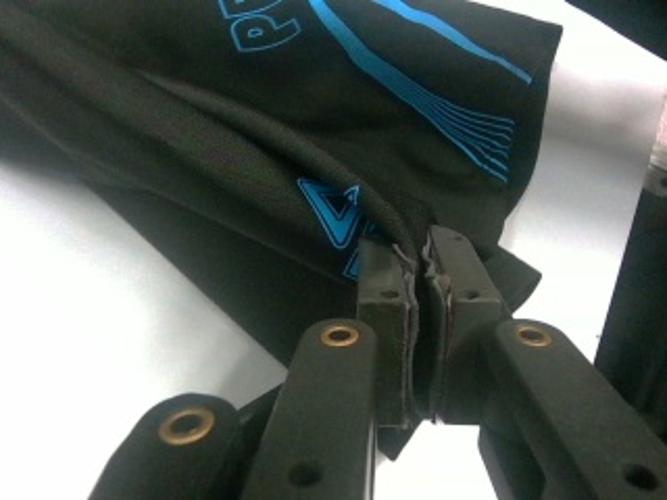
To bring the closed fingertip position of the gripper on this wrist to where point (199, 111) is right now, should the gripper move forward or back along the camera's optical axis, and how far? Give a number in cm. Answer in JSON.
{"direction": "forward", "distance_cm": 3.2}

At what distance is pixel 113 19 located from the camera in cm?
25.9

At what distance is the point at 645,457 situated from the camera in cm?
4.6

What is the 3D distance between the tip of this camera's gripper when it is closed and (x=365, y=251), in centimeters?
1.6

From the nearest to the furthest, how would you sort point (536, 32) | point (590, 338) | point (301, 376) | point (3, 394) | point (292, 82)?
point (301, 376), point (3, 394), point (590, 338), point (292, 82), point (536, 32)

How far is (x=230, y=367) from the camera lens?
176 mm

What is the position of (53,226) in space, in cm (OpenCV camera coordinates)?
(-11.8, -1.0, 20.0)

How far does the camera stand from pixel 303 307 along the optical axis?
181 mm

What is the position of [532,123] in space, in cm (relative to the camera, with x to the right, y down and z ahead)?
(11.7, -7.4, 25.8)

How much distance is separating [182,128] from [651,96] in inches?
12.08

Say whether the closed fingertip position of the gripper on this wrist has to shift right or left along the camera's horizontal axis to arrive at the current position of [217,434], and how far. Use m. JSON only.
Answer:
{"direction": "left", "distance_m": 0.032}

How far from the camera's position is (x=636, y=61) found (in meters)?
0.306

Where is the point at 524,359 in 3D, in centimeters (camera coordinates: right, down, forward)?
(2.8, 1.6, 6.4)

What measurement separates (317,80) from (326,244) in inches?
5.95

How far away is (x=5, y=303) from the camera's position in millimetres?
182

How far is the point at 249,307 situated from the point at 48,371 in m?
0.074

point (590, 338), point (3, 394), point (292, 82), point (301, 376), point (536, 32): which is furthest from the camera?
point (536, 32)

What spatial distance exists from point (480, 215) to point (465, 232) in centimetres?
1.2

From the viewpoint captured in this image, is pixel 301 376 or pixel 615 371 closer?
pixel 301 376

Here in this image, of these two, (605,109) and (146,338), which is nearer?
(146,338)

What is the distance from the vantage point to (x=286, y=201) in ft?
0.409

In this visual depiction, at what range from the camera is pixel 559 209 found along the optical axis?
23.1 centimetres

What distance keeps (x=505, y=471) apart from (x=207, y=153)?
0.107m

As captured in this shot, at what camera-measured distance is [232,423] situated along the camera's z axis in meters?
0.059

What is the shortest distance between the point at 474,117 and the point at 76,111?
189 millimetres

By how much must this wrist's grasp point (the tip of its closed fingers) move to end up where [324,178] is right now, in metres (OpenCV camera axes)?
(-0.021, -0.022, 0.018)

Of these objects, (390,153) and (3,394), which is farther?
(390,153)
